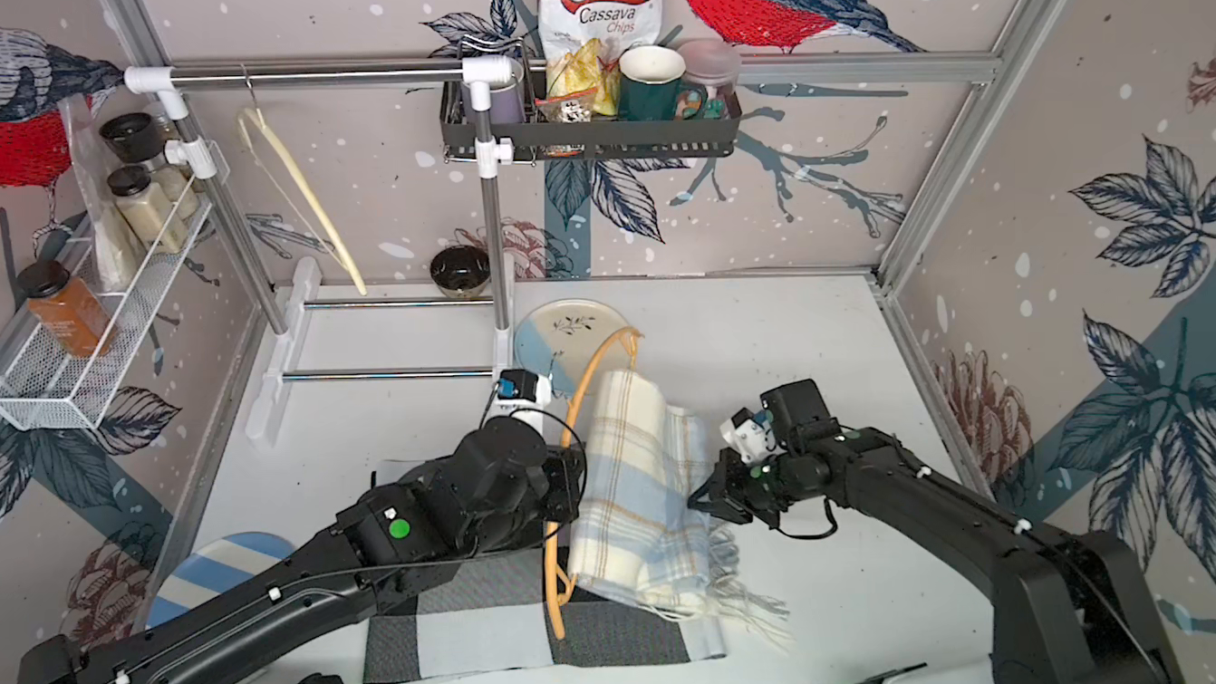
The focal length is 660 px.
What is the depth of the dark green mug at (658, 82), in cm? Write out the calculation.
Edge pixels: (617, 82), (700, 82)
Real size ≈ 11.0 cm
Apparent size = 700 - 617 = 83 px
Distance from the camera = focal length · real size / apparent size = 660 · 11.0 / 83 = 87.5 cm
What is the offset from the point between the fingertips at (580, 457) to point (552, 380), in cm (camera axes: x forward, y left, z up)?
-6.3, 3.2, 8.9
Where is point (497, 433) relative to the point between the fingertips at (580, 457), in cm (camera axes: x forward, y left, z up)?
-19.2, 7.7, 5.6
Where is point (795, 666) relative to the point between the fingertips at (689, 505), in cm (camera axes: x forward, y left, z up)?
-5.4, -11.9, -18.5
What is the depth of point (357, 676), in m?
0.797
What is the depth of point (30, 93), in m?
0.738
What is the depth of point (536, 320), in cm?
117.1
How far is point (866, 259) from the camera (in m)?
1.268
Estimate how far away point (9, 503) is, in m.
0.693
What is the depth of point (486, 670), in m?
0.802
